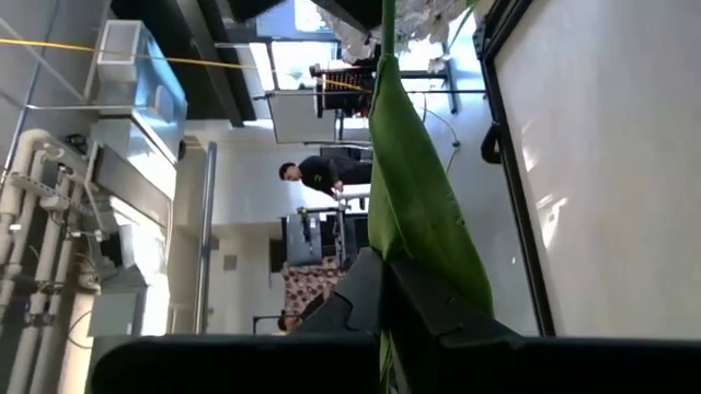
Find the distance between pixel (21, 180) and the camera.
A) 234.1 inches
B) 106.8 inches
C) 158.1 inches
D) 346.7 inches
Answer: B
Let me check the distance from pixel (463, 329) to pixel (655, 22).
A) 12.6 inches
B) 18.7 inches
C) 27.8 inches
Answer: B
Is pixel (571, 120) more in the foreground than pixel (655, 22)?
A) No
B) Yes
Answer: A
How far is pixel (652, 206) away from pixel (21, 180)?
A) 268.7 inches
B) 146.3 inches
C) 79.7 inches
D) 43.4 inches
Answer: B
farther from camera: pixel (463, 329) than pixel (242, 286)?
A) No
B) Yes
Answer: A
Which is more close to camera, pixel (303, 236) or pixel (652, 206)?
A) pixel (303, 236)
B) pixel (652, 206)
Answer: B
